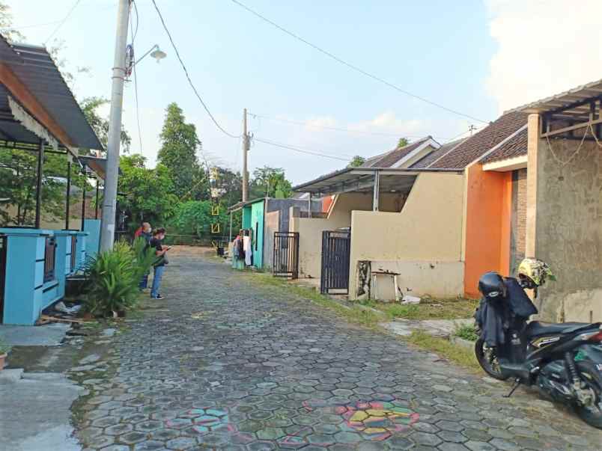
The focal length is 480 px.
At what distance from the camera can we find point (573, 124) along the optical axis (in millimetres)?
7422

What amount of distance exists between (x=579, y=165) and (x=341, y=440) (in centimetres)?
615

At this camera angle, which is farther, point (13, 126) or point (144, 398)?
point (13, 126)

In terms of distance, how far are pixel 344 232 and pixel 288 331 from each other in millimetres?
4757

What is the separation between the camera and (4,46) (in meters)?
5.03

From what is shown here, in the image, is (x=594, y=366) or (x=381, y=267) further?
(x=381, y=267)

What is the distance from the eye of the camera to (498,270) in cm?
1194

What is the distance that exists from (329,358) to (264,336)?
154 centimetres

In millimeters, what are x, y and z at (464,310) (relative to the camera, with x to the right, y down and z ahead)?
(3441, 1795, 10164)

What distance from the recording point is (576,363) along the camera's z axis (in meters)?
4.29

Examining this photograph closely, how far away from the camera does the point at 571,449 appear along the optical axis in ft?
12.0

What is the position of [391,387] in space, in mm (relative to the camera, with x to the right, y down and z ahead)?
(944, 1678, 5016)

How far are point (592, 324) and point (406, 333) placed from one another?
381 centimetres

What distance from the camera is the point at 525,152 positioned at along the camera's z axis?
34.8 ft

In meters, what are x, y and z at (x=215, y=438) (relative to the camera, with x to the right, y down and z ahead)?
(-0.64, 1.59, 3.61)

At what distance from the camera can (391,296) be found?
11.3 metres

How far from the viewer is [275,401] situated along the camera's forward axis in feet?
14.6

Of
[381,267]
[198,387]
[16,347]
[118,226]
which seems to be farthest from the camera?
[118,226]

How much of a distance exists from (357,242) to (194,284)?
5.57m

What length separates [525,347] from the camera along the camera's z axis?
5.02 metres

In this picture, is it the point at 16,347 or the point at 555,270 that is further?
the point at 555,270

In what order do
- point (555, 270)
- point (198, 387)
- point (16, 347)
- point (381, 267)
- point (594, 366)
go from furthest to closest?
point (381, 267), point (555, 270), point (16, 347), point (198, 387), point (594, 366)

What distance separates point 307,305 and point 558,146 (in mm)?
6072
